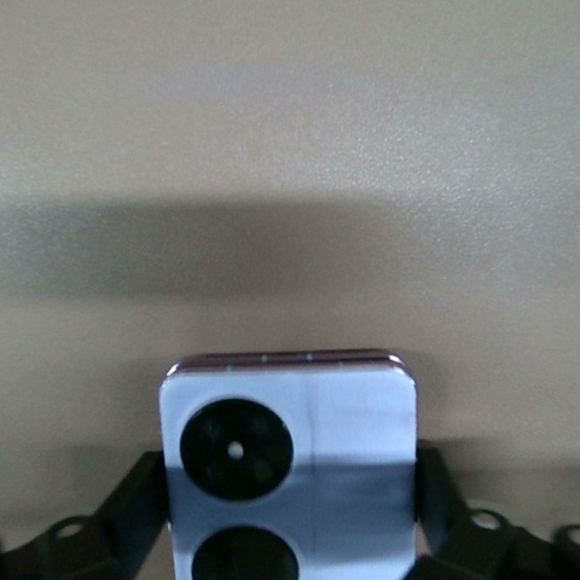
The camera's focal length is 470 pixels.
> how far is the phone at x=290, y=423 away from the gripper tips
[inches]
1.6 in.
